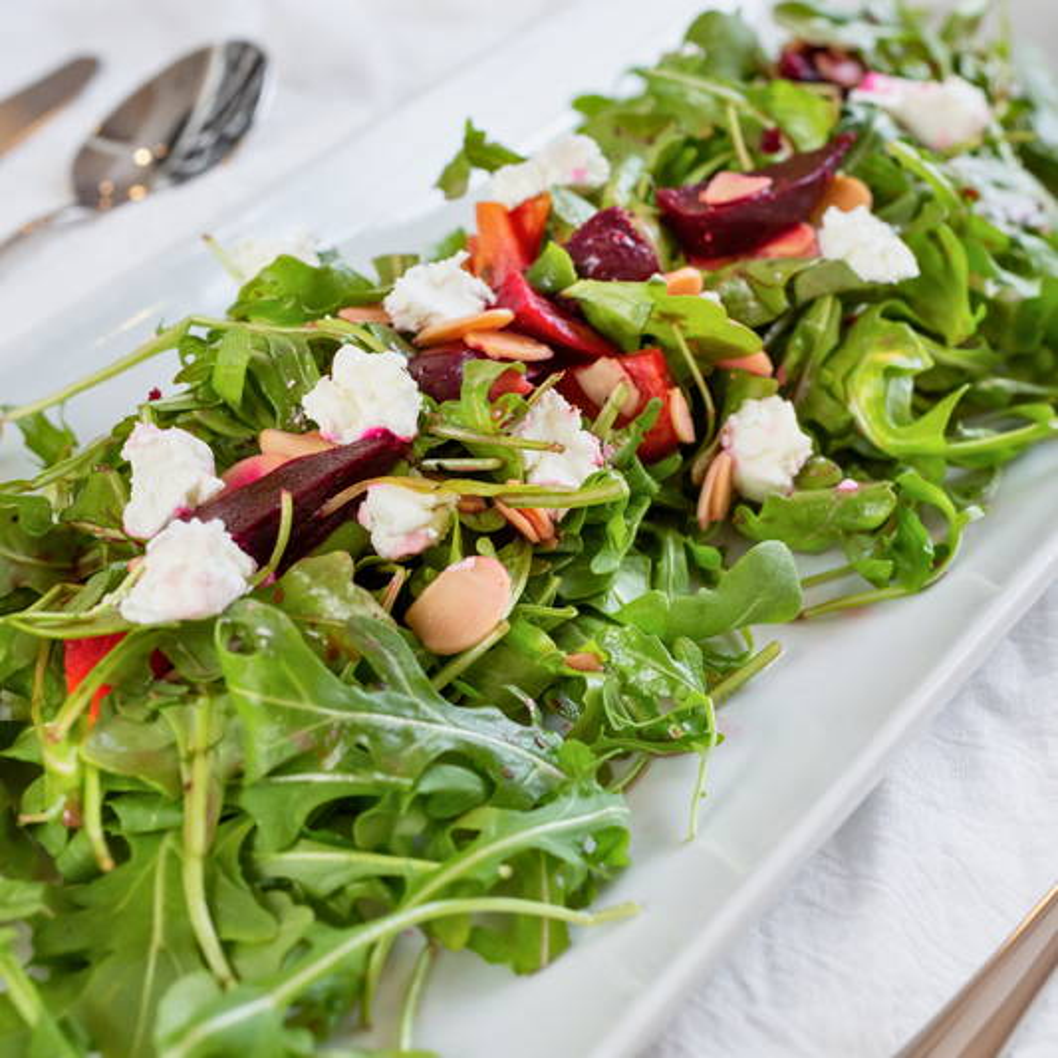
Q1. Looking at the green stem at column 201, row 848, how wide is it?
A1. 0.4 cm

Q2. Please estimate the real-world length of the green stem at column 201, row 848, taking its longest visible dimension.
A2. 4.9 cm

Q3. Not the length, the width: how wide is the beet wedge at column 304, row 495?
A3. 1.6 cm

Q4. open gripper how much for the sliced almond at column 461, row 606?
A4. 1.4 cm

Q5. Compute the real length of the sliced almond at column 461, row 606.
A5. 2.0 cm

